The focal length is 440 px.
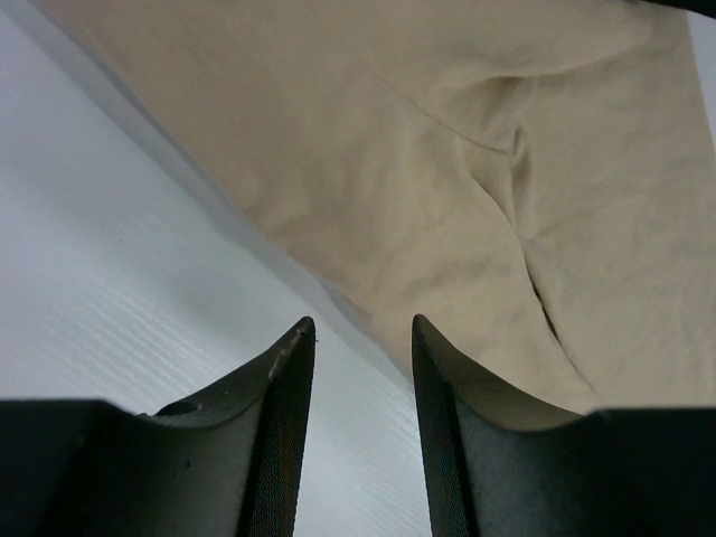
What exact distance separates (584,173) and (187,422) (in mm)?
212

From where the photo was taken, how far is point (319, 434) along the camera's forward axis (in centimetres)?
22.6

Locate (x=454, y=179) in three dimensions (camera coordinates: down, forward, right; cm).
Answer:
(-3.9, 18.8, 3.9)

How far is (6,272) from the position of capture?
6.40 inches

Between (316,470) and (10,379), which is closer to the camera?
(10,379)

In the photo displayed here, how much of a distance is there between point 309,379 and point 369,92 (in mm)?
108

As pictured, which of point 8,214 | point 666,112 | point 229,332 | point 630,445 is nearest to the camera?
point 630,445

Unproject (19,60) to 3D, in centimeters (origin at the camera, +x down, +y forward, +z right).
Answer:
(-6.9, 14.4, -11.4)

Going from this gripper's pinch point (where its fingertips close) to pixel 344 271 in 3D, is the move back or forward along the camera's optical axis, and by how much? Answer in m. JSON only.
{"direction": "forward", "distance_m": 0.039}

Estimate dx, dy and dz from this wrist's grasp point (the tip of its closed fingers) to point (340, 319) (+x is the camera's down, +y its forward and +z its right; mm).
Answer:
(4, 56, -9)

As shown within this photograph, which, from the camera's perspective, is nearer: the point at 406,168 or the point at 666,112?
the point at 406,168

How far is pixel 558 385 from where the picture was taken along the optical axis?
25.3cm

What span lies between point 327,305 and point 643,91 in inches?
7.12

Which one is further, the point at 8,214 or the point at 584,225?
the point at 584,225

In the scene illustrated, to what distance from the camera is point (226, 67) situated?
0.153m

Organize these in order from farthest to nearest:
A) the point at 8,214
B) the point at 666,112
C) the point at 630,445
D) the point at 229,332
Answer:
the point at 666,112 → the point at 229,332 → the point at 8,214 → the point at 630,445

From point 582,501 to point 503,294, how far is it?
7.54 inches

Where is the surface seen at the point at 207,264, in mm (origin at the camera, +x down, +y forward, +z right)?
(-2, 182, -65)

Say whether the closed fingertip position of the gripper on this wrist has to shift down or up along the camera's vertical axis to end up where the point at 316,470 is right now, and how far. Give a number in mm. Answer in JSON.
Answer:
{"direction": "down", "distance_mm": 88}

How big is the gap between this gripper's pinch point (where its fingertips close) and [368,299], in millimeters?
47

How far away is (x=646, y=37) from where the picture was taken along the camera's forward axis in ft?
0.641

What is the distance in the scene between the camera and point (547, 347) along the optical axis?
238 mm

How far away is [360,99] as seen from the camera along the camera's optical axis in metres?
0.166

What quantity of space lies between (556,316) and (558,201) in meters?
0.063

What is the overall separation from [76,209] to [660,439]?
0.612 feet

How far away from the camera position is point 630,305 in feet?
0.819

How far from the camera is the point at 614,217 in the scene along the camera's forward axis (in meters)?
0.228
